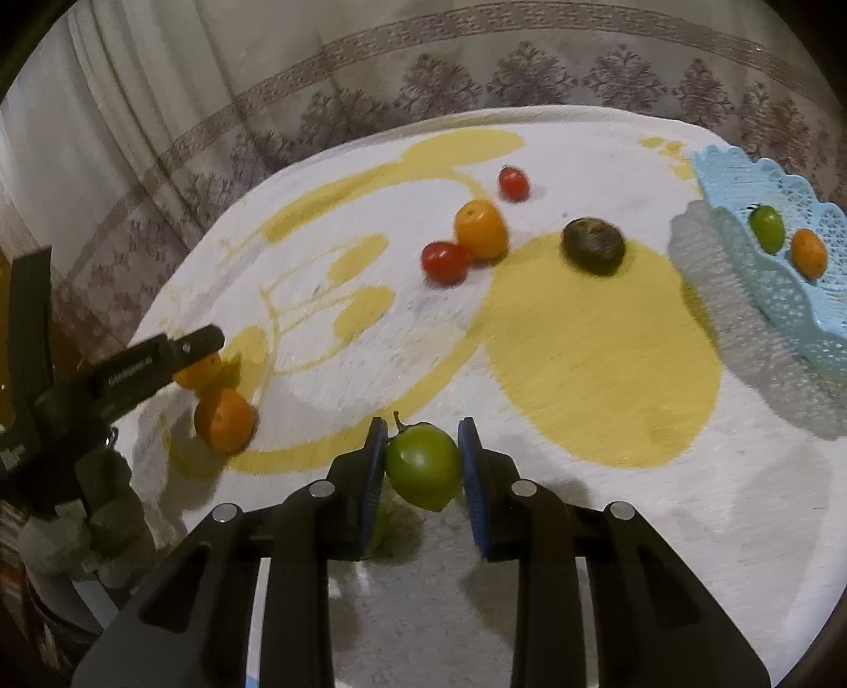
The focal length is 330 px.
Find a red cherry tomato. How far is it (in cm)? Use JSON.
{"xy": [445, 261], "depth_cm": 18.8}
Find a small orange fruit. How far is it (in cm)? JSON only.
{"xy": [480, 228], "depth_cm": 18.0}
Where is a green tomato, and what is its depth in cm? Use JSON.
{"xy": [422, 459], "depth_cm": 10.9}
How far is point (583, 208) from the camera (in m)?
0.207
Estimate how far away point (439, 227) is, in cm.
24.1
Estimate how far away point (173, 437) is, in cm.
19.1
